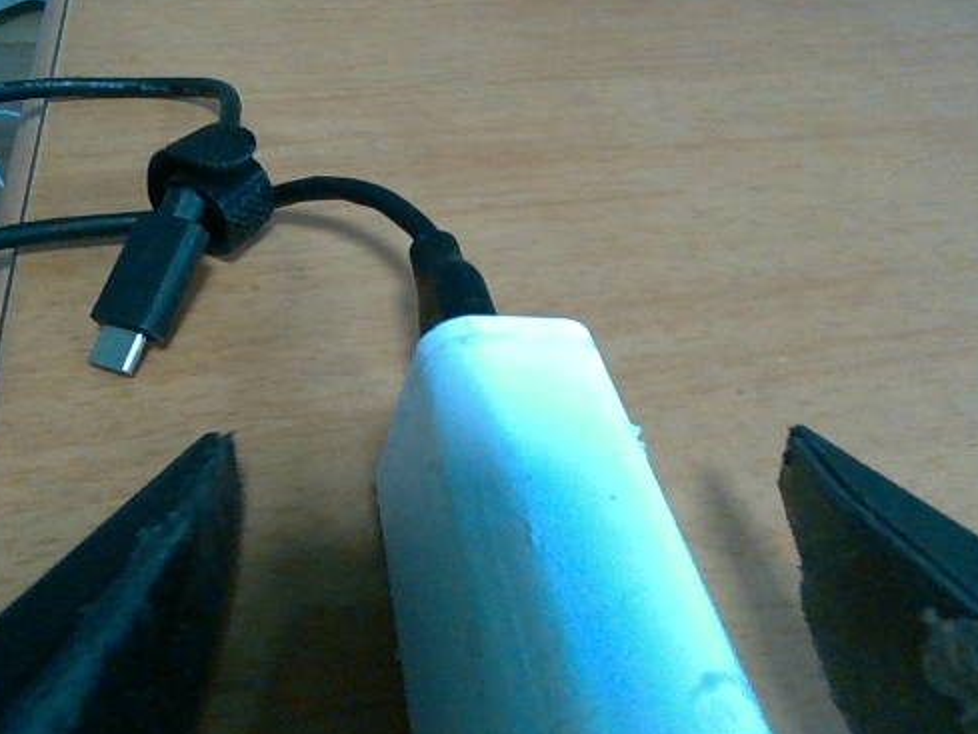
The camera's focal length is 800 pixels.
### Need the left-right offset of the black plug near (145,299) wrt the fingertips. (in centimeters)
Probably 5.4 cm to the left.

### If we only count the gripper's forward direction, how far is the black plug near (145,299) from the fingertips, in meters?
The black plug near (145,299): 0.033 m.

